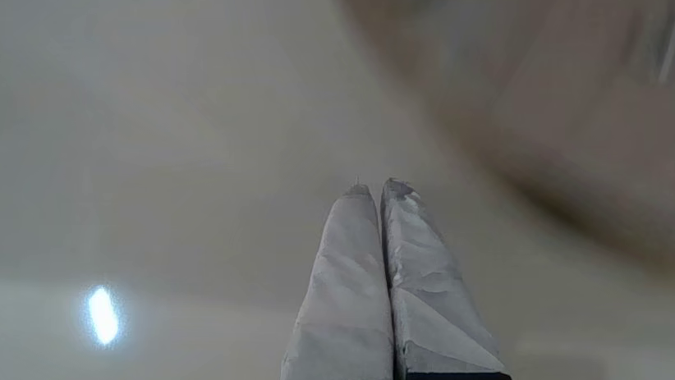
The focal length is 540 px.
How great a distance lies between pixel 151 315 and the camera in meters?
0.15

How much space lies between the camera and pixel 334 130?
0.15 m

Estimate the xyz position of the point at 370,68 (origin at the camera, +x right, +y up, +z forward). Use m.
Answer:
(0.009, 0.034, 0.156)

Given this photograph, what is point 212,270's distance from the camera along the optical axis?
6.07 inches

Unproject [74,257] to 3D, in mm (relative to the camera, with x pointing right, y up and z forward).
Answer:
(-81, -21, 160)

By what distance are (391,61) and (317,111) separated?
0.082 feet

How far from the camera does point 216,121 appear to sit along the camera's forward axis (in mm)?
157

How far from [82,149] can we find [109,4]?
0.152ft

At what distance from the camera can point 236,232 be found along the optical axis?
0.15m

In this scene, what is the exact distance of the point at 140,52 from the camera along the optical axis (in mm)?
164

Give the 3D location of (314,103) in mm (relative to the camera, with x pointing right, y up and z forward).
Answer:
(-7, 24, 155)

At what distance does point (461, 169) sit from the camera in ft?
0.52

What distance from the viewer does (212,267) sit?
0.15 m

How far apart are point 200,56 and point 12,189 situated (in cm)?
7.4

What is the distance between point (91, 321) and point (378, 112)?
106 millimetres

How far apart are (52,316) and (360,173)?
0.10m

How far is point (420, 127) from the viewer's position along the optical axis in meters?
0.15

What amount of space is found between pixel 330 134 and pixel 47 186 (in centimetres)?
9.0
